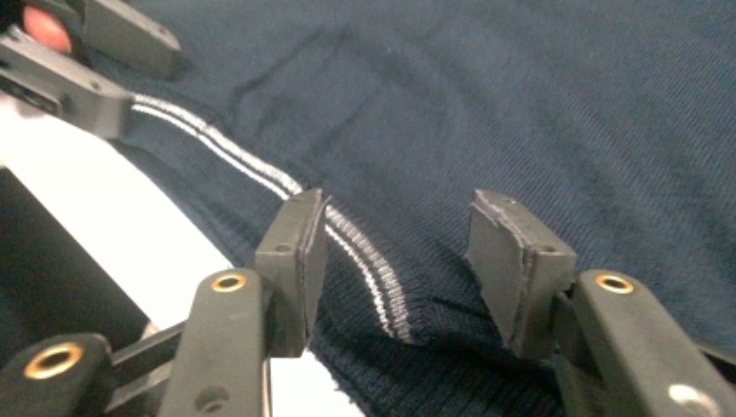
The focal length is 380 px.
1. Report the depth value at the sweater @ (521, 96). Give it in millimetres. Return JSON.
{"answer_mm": 172}
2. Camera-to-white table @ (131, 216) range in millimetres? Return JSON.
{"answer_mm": 150}
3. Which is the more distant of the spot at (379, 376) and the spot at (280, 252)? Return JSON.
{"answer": "spot at (379, 376)"}
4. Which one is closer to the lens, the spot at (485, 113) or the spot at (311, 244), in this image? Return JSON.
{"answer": "spot at (311, 244)"}
